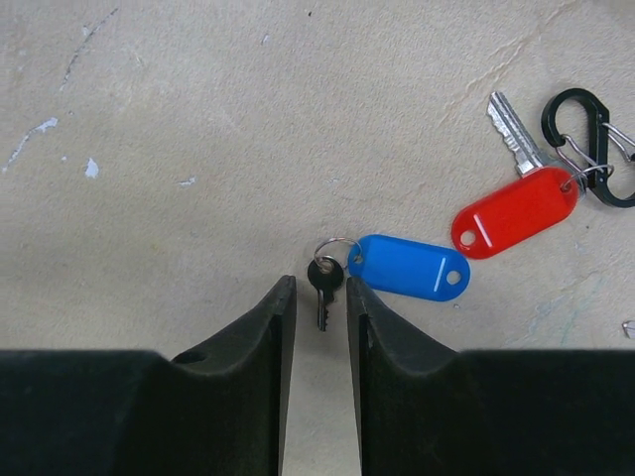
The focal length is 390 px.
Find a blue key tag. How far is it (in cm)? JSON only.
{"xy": [393, 265], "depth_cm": 15.1}
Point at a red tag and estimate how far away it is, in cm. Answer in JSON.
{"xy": [532, 203], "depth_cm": 14.5}
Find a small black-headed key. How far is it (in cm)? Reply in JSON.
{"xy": [327, 278], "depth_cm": 15.3}
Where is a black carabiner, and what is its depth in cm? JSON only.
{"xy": [596, 109], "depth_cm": 13.7}
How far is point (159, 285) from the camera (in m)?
0.16
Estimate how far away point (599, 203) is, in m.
0.15
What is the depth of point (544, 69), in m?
0.14
